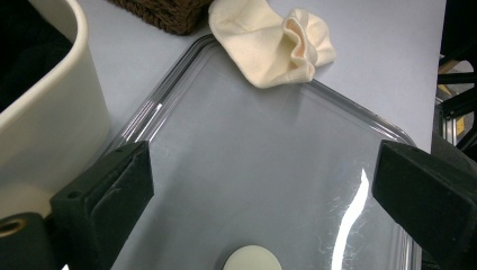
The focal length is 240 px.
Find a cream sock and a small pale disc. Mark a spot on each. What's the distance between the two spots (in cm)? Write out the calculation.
Cream sock: pixel (277, 47), depth ≈ 18.1 cm
Small pale disc: pixel (252, 258), depth ≈ 13.4 cm
Difference in the image plane ≈ 13.4 cm
Depth difference = 18.1 - 13.4 = 4.7 cm
Straight-line distance = sqrt(difference in the image plane^2 + depth difference^2) = sqrt(13.4^2 + 4.7^2) = 14.2 cm
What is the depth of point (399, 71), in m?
0.238
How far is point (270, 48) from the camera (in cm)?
18.1
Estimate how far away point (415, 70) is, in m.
0.245
